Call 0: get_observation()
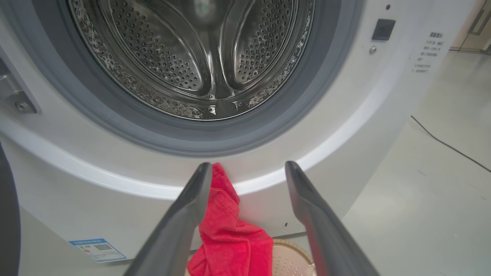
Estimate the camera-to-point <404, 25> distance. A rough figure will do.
17 centimetres

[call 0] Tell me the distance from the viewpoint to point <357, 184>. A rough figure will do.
34 centimetres

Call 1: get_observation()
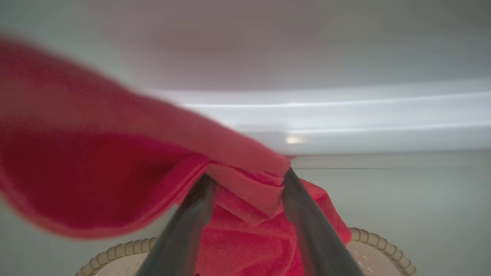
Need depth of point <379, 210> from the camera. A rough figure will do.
28 centimetres

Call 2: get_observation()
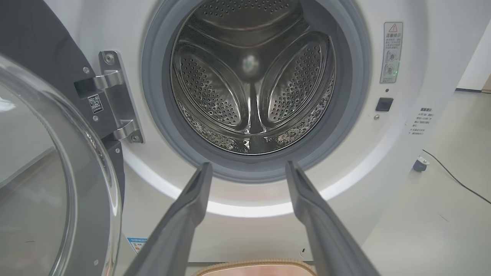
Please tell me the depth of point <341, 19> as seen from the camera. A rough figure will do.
20 centimetres

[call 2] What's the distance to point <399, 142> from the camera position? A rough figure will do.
29 centimetres

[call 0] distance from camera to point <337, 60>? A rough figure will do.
20 centimetres

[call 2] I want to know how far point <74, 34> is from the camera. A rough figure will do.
20 centimetres

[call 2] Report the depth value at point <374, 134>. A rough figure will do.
28 centimetres

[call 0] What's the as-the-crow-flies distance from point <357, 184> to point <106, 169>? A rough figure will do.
39 centimetres

